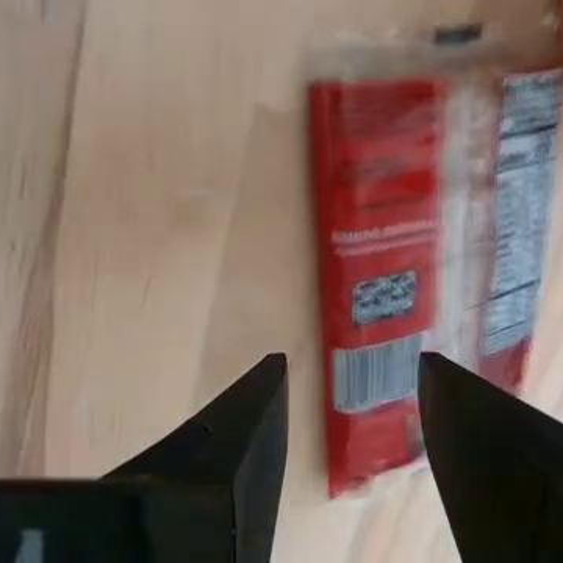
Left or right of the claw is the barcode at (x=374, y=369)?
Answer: right
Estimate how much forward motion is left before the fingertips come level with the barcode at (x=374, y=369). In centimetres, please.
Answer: ~7 cm
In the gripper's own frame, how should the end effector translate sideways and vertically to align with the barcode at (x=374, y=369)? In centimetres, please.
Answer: 1 cm right, then 4 cm down
